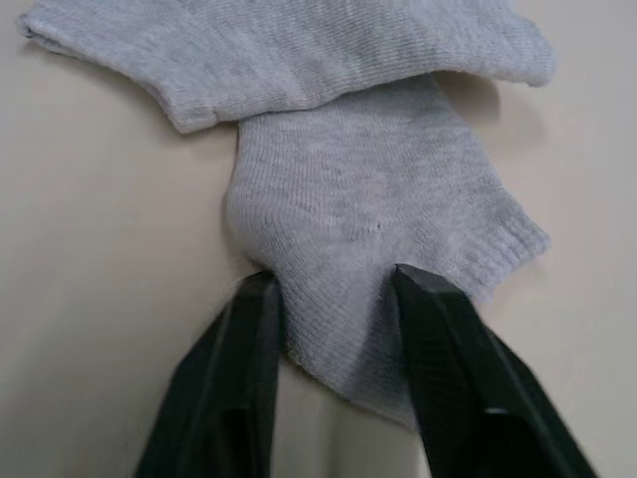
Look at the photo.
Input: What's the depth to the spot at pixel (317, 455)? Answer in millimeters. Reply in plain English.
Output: Relative to the camera, the spot at pixel (317, 455) sits at a depth of 85 millimeters.
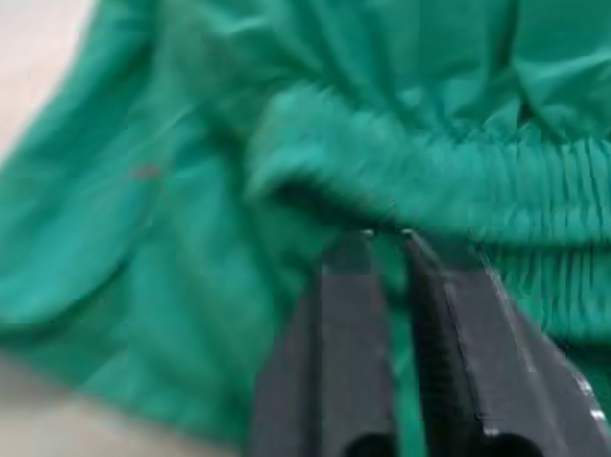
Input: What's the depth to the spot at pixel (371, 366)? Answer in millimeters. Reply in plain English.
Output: Relative to the camera, the spot at pixel (371, 366) sits at a depth of 64 millimeters.
